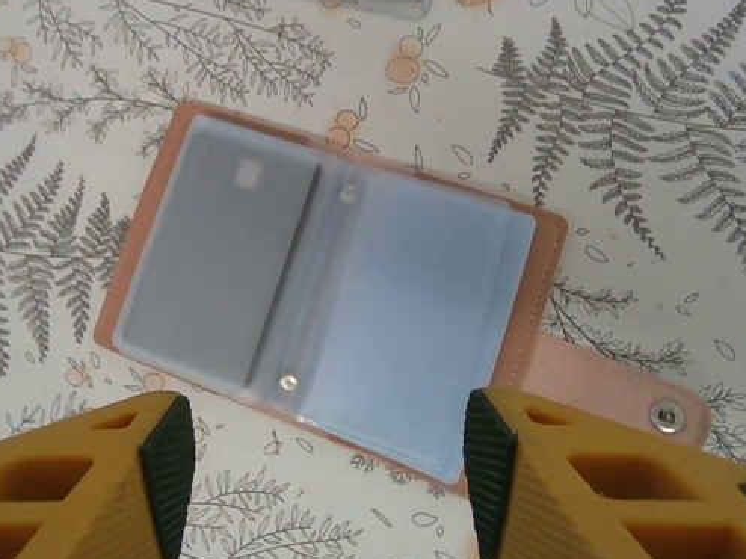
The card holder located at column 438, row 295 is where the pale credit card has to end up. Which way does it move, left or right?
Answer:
Right
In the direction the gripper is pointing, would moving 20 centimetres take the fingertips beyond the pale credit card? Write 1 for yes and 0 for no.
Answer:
1
